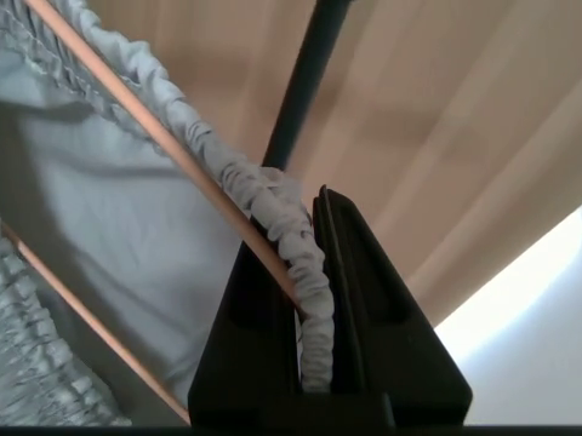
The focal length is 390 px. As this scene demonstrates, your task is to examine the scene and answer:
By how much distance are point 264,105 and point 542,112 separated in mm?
481

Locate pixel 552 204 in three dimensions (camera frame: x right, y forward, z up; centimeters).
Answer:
(54.3, 83.3, 2.9)

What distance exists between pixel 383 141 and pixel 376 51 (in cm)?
17.9

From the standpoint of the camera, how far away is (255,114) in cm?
58.6

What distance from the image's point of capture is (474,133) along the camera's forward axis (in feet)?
2.385

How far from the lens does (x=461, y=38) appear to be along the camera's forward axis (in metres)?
0.575

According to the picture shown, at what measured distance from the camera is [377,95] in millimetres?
616

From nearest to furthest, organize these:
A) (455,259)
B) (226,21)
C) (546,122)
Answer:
(226,21) → (546,122) → (455,259)

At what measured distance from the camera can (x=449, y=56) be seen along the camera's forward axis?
0.594 metres

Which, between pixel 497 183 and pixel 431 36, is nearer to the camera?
pixel 431 36

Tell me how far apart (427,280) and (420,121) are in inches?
20.04

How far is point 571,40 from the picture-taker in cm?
60.1

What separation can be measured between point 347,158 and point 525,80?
0.311m

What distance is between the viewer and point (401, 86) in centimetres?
61.6

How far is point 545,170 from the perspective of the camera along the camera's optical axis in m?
0.772

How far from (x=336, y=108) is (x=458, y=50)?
0.197m

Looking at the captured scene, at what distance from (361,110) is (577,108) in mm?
373

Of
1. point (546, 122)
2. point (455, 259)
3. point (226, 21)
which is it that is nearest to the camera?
point (226, 21)

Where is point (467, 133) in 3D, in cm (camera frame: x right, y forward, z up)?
(32.1, 72.6, 15.4)

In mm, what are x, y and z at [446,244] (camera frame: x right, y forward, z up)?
(372, 954, -62)

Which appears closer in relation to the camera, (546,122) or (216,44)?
(216,44)

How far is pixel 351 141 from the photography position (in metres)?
0.679

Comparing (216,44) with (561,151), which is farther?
(561,151)
